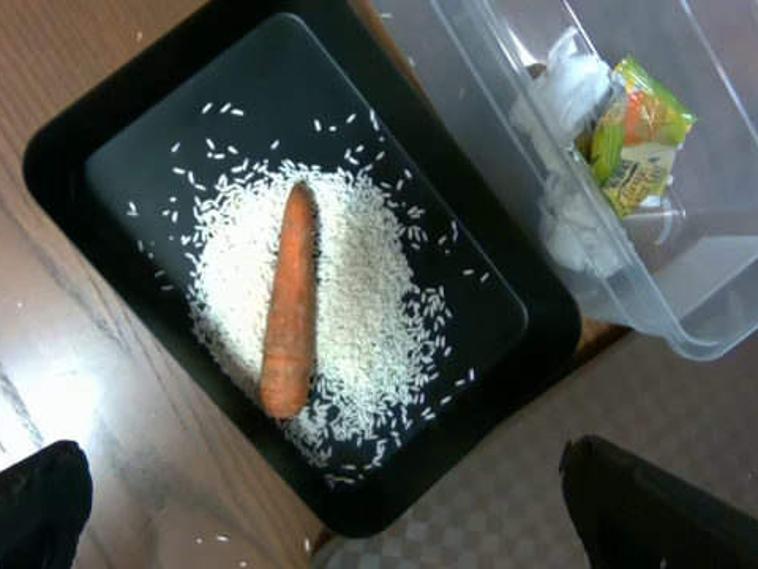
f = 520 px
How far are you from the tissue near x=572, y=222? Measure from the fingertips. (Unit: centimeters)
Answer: around 22.6 centimeters
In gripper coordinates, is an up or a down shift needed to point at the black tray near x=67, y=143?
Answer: up
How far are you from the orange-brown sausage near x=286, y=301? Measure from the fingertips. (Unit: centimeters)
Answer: around 18.9 centimeters
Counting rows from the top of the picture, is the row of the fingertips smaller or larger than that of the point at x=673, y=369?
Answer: larger
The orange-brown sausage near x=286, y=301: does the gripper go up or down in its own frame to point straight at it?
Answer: down
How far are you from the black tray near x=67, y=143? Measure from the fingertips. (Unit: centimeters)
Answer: around 23.8 centimeters
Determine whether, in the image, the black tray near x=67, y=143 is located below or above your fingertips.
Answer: above
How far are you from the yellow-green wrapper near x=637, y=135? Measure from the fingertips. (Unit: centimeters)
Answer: around 27.6 centimeters
